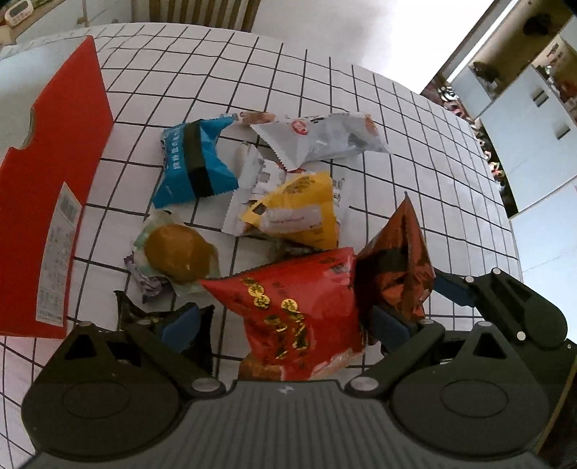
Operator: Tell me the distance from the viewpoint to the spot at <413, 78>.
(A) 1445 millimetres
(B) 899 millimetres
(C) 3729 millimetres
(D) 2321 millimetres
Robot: (B)
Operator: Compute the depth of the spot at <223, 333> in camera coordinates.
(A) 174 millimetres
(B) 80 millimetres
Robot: (A)
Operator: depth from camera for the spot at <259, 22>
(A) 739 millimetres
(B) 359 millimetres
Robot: (A)
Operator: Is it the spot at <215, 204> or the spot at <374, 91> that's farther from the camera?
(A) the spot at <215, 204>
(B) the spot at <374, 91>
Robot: (B)
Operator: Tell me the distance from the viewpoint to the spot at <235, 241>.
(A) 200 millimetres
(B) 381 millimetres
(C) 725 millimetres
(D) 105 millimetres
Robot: (A)
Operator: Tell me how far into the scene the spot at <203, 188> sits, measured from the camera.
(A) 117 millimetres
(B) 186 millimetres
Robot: (B)
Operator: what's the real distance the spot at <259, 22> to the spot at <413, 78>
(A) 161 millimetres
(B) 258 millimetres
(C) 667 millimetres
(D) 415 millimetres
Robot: (C)
